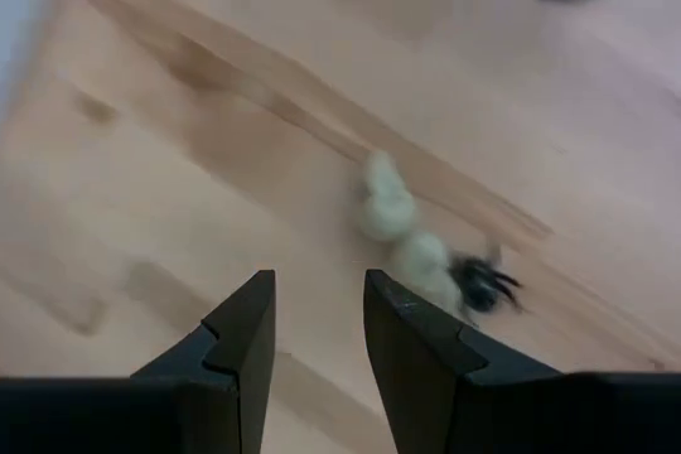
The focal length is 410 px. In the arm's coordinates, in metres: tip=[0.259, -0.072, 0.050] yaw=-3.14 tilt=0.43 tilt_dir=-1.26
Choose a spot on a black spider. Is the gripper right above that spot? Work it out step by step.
Black spider: pixel (481, 281)
Where the gripper would land: (334, 277)
Gap right in the picture ≈ 0.057 m
Gap up in the picture ≈ -0.001 m
Picture right, in the arm's axes = (cos(yaw), sin(yaw)) = (cos(-3.14), sin(-3.14)) = (-1.000, -0.002)
Picture up, in the arm's axes = (-sin(yaw), cos(yaw)) = (0.002, -1.000)
Move = gap right * picture right + gap up * picture up = 0.057 * (-1.000, -0.002) + (-0.001) * (0.002, -1.000) = (-0.057, 0.001) m
Goal = tip + move = (0.259, -0.072) + (-0.057, 0.001) = (0.202, -0.071) m
Distance to move = sqrt((-0.057)^2 + 0.001^2) = 0.057 m
Lined up (within 0.02 m)? 0.057 >= 0.02, so no
